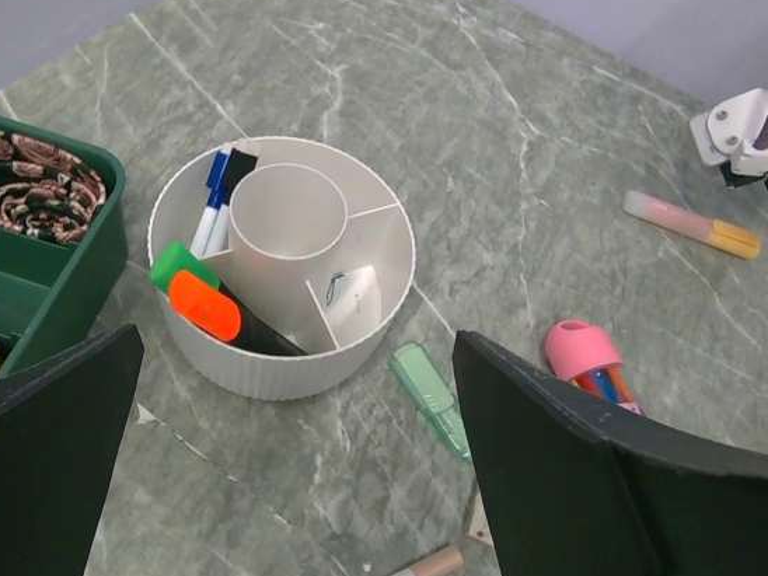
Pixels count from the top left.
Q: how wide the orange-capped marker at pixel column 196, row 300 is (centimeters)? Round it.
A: Close to 2 cm.
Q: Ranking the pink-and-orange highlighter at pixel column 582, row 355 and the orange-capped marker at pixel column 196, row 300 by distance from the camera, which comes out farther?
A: I'd go with the pink-and-orange highlighter.
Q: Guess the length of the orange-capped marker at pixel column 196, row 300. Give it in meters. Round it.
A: 0.04 m, roughly.
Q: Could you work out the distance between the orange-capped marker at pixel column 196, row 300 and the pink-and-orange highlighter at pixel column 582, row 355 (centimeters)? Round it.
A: Around 26 cm, point to point.
